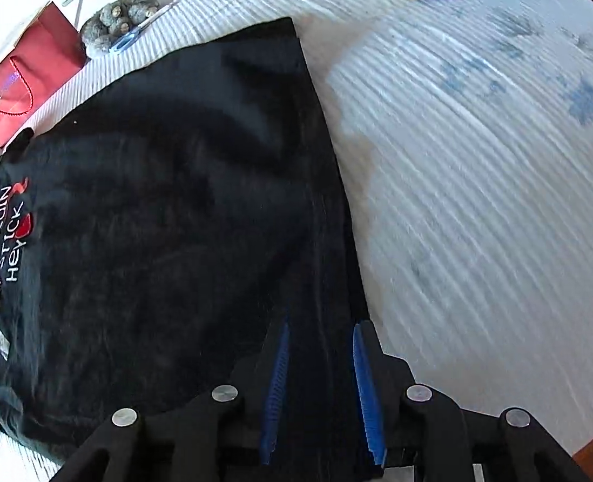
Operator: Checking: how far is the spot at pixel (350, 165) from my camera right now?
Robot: The camera is 20.8 cm from the spot at pixel (350, 165).
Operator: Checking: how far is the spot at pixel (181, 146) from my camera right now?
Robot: The camera is 25.3 cm from the spot at pixel (181, 146).
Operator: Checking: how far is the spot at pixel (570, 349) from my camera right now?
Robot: The camera is 12.7 cm from the spot at pixel (570, 349).
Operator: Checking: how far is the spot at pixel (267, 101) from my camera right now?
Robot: The camera is 24.4 cm from the spot at pixel (267, 101).
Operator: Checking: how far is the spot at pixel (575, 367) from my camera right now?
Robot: The camera is 12.2 cm from the spot at pixel (575, 367).
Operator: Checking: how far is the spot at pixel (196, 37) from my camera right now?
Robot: The camera is 34.2 cm from the spot at pixel (196, 37).
